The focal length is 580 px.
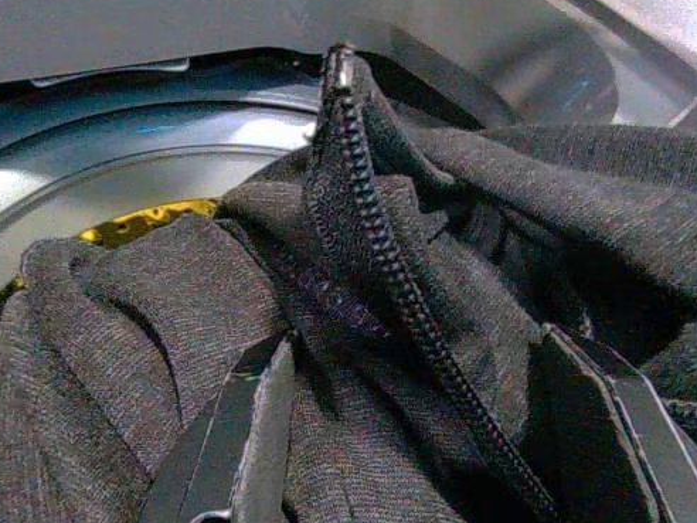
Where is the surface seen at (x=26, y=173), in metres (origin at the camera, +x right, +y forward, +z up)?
(-0.208, 0.369, 0.057)

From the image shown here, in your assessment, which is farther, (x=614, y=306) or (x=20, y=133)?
(x=20, y=133)

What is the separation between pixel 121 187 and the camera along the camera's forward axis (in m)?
0.424

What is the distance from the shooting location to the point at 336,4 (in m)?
0.391

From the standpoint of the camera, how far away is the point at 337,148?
0.078 meters

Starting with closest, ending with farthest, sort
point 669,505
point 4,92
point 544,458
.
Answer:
point 669,505 → point 544,458 → point 4,92

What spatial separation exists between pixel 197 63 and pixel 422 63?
0.156 m

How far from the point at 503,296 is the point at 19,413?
0.290 feet

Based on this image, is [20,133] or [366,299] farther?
[20,133]

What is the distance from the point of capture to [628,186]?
11.0cm

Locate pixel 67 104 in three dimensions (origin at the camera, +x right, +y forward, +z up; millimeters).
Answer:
(-186, 379, 104)

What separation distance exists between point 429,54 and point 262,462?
0.367 metres

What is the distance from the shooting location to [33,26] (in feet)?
1.029

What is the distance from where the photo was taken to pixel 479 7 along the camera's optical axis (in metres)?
0.358

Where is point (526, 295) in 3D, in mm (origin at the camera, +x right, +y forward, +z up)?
(36, 119, -7)

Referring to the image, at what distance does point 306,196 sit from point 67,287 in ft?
0.189

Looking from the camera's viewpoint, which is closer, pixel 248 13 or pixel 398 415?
pixel 398 415

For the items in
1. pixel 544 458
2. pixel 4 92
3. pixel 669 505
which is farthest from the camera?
pixel 4 92

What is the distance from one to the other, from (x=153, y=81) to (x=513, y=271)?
355 mm

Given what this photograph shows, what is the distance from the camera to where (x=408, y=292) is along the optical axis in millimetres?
89

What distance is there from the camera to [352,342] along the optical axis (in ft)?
0.352

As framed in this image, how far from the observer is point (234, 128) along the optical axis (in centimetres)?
44.1
